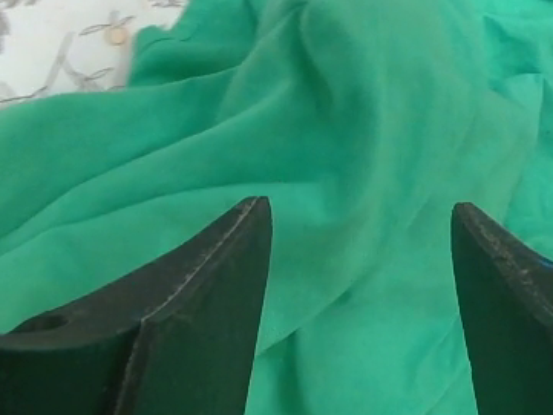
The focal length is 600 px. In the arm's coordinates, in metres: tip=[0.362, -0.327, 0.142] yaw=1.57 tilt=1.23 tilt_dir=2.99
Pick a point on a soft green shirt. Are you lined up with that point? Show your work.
Soft green shirt: pixel (399, 46)
Where the gripper would land, going straight down: (315, 235)
Error right in the image ≈ 0.013 m
Error up in the image ≈ 0.049 m
Image right, in the arm's axes = (cos(yaw), sin(yaw)) = (cos(1.57), sin(1.57)) = (0.001, 1.000)
Image up, in the arm's axes = (-sin(yaw), cos(yaw)) = (-1.000, 0.001)
Move = error right × image right + error up × image up = 0.013 × (0.001, 1.000) + 0.049 × (-1.000, 0.001) = (-0.049, 0.013) m
Target = tip + move = (0.362, -0.327) + (-0.049, 0.013) = (0.313, -0.314) m
Distance to move = √((-0.049)² + 0.013²) = 0.051 m
Lined up (within 0.02 m)? 0.051 ≥ 0.02, so no
